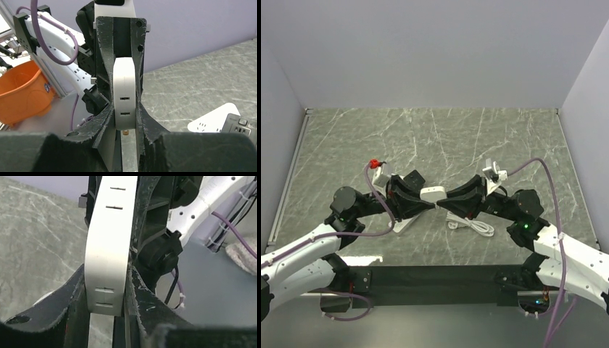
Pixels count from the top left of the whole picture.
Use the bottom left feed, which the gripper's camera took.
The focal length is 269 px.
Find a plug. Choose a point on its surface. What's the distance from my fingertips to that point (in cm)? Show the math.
Where the fingertips would meet: at (109, 270), depth ≈ 14.9 cm
Plug: at (111, 230), depth ≈ 10.7 cm
Ahead = object depth − fingertip depth = 10.7 − 14.9 = -4.2 cm
Right of the fingertips ≈ 0.2 cm
Down from the fingertips ≈ -2.1 cm
Distance = √(ahead² + right² + down²) = √((-4.2)² + 0.2² + (-2.1)²) = 4.7 cm
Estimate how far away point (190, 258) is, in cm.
73.7
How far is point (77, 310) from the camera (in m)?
0.084
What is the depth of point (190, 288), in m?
0.631
